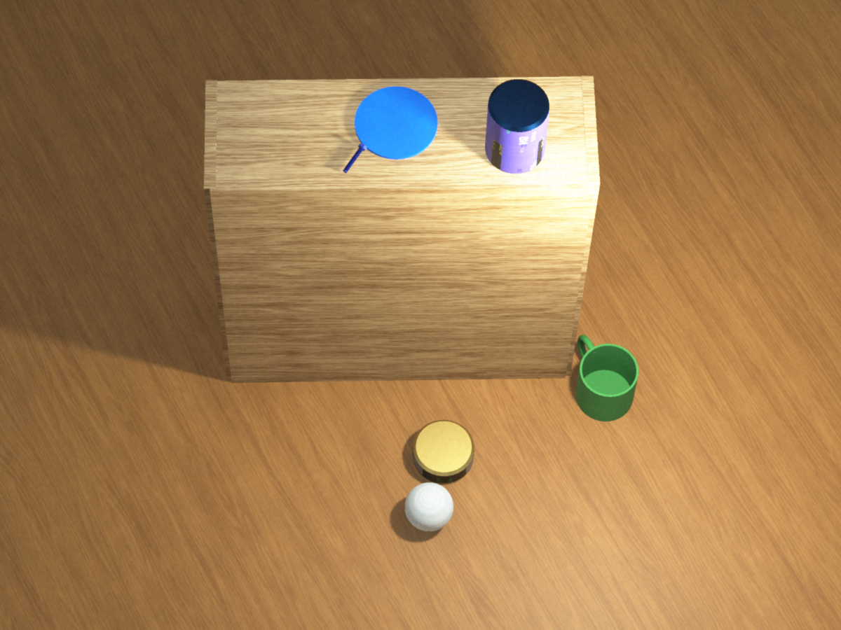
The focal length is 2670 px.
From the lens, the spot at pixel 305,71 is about 3.99 meters away.
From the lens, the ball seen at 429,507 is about 3.61 meters away.
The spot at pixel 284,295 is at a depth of 3.52 meters.
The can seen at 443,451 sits 3.68 meters from the camera.
